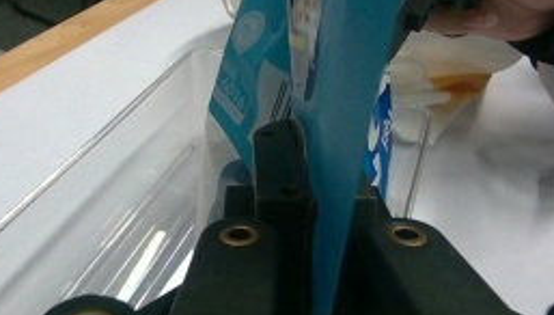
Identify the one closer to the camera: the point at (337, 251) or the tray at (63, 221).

the point at (337, 251)

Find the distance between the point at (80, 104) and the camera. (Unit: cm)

about 37.7 centimetres

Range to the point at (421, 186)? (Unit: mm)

about 341 millimetres

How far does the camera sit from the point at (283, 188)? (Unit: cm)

about 8.2 centimetres

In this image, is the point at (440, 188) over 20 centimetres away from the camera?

yep

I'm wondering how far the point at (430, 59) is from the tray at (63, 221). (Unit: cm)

about 28.0 centimetres

